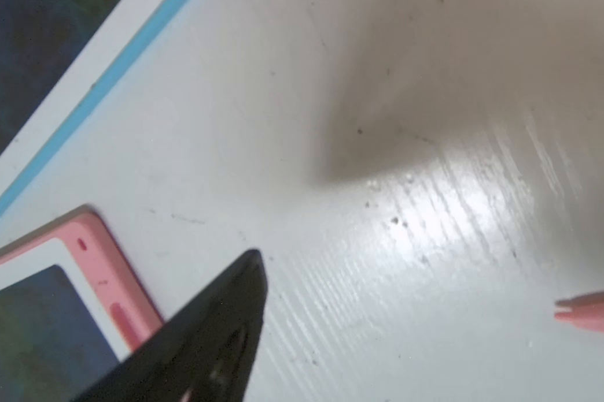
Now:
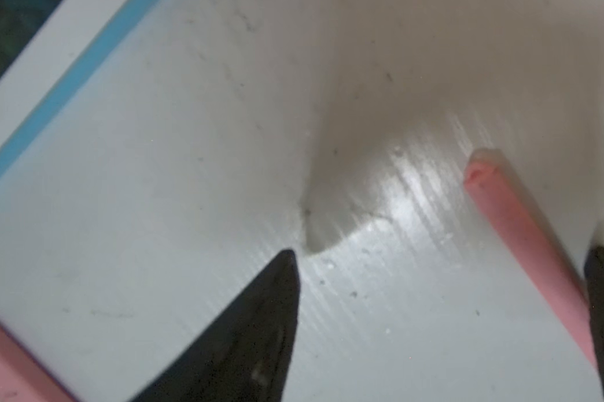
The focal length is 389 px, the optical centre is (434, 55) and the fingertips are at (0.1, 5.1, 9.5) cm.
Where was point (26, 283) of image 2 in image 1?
[125, 181]
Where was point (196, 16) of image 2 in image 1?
out of view
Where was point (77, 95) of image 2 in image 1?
[183, 7]
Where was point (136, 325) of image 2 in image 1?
[204, 232]
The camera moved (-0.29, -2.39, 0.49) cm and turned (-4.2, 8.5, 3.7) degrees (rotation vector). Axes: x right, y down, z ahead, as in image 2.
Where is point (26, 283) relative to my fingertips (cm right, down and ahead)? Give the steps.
In image 1: (125, 181)
Lens distortion: small
Without the rotation = (125, 181) rotated by (4.2, -8.5, -3.7) degrees = (37, 189)
Disparity in y = 189 - 283 = -94 px
Pixels from centre = 189 - 55 = 134 px
Depth = (focal length * move down - pixels from centre * move ahead) / disparity = (389 * (-2.39) - 134 * 0.49) / (-94) = (-929.71 - 65.66) / (-94) = -995.37 / (-94) = 10.6 cm
Right of the camera ~ -11.1 cm
Down from the camera ~ 5.8 cm
From the fingertips = (right, down, depth) - fingertips = (-11.1, 5.8, 10.6) - (0.1, 5.1, 9.5) = (-11.2, 0.7, 1.1) cm
Between the fingers? no
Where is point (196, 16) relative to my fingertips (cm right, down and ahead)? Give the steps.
In image 1: out of view, so can't triangulate
Depth ~ 8.4 cm
Right of the camera = (x - centre x) * depth / focal length = (196 - 434) * 8.4 / 389 = -5.1 cm
Down from the camera = (y - centre y) * depth / focal length = (16 - 55) * 8.4 / 389 = -0.8 cm
From the fingertips = (right, down, depth) - fingertips = (-5.1, -0.8, 8.4) - (0.1, 5.1, 9.5) = (-5.2, -5.9, -1.1) cm
Between the fingers? no
